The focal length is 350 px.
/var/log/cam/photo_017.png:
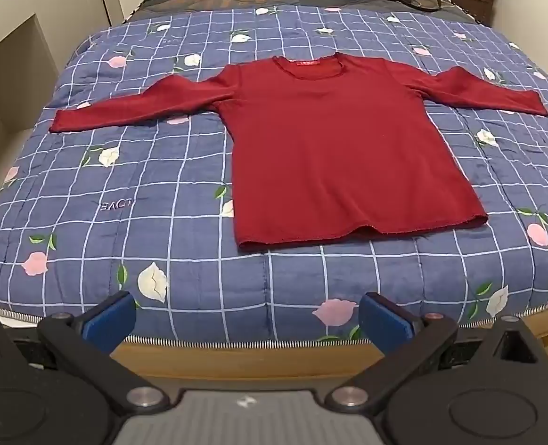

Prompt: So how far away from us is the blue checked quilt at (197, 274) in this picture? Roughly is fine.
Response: 449 mm

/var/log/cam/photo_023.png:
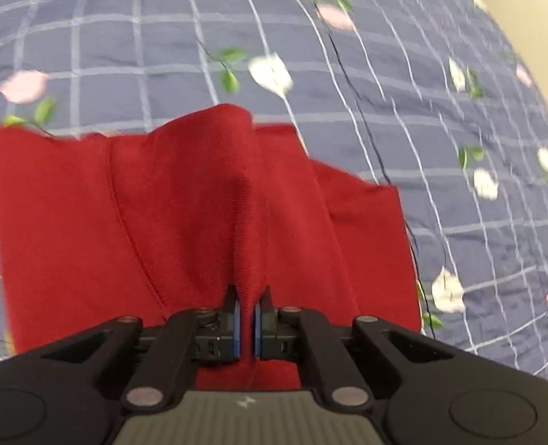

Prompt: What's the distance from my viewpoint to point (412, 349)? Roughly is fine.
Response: 82 mm

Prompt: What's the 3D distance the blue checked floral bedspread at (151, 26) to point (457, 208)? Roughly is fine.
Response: 390 mm

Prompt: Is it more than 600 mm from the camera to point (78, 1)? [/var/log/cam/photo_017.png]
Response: yep

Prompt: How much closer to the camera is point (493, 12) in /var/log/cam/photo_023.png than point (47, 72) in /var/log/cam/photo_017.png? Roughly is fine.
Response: 217 mm

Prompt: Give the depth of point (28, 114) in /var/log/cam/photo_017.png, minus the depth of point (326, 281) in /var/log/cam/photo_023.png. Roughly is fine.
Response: 1218 mm

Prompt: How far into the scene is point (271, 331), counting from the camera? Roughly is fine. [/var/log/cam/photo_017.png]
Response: 450 mm

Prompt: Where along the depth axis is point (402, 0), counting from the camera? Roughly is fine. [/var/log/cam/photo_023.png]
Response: 464 mm

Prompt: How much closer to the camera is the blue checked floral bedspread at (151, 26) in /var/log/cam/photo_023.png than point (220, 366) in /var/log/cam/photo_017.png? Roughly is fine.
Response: 166 mm

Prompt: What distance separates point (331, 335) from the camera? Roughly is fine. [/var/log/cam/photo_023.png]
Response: 90 mm

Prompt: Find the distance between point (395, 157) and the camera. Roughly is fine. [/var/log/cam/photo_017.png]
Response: 560 mm

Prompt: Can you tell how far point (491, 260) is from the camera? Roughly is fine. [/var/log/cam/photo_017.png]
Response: 443 mm

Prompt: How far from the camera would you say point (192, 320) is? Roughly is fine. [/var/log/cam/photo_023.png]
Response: 98 mm

